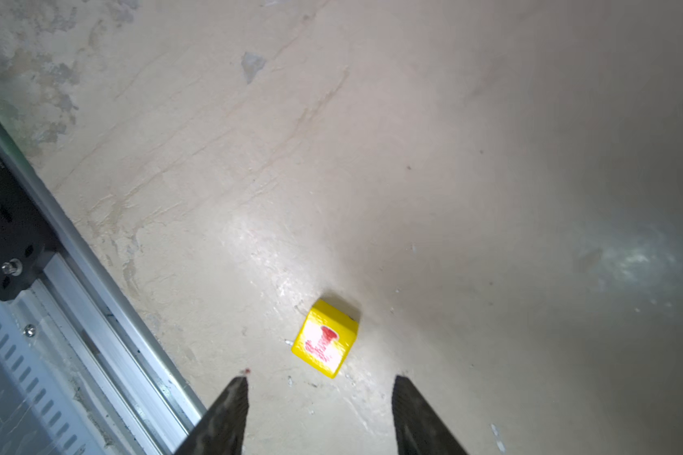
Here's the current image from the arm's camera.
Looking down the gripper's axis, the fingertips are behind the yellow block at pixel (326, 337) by 5.1 cm.
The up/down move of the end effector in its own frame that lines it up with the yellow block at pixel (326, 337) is 2.6 cm down.
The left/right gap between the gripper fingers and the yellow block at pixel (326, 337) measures 0.5 cm right.
